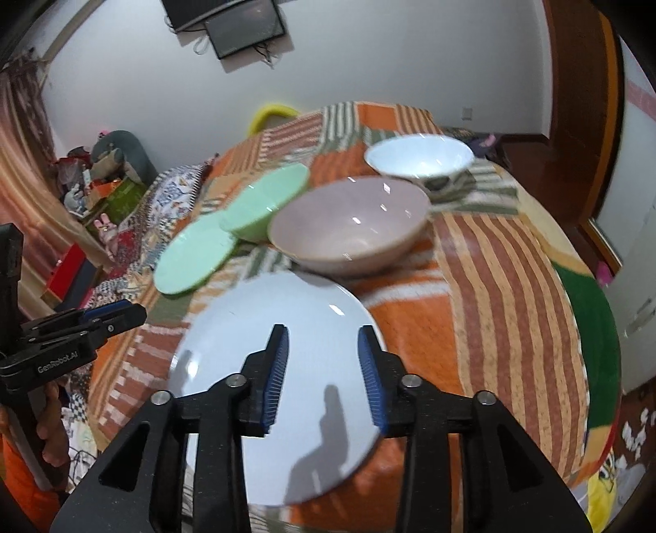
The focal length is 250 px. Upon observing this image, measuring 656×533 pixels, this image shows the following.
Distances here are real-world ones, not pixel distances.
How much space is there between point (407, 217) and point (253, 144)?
69.6cm

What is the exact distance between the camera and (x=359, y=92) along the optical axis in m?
1.222

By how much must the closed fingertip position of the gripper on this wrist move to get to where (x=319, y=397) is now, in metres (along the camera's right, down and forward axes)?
(-0.002, 0.052, 0.036)

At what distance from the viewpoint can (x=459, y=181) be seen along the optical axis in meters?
0.267

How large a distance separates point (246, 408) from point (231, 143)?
168.8cm

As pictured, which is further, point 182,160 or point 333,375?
point 182,160

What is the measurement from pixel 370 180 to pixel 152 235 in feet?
2.447

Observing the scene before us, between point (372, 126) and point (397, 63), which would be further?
point (397, 63)

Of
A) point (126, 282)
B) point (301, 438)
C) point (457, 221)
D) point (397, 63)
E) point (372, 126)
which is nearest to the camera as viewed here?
point (301, 438)

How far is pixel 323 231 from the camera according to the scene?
0.287 m

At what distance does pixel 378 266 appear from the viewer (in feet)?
0.677

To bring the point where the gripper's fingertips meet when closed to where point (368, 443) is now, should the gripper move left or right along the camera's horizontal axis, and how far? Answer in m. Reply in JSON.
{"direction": "right", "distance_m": 0.028}

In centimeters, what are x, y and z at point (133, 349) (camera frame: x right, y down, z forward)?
(-28.0, 11.5, 28.9)

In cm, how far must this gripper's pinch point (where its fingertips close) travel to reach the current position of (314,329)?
7.0

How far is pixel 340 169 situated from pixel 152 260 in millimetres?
575

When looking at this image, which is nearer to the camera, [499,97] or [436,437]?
[436,437]

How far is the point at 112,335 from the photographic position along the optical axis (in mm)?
141

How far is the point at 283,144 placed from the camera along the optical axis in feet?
2.199

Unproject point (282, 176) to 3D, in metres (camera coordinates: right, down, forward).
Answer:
(-0.060, -0.151, 0.374)

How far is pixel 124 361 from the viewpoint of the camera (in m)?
0.278

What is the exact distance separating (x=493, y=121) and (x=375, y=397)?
6.874ft

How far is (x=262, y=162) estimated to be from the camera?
673 mm

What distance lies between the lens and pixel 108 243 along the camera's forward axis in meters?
0.801

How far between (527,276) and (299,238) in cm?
23.2

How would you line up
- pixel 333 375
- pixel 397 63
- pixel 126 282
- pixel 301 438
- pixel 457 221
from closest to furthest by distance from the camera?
pixel 301 438, pixel 333 375, pixel 457 221, pixel 126 282, pixel 397 63

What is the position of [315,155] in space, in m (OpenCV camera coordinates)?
(-0.011, -0.254, 0.510)

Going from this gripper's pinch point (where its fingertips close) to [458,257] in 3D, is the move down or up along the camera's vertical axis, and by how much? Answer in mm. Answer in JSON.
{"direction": "up", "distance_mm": 51}
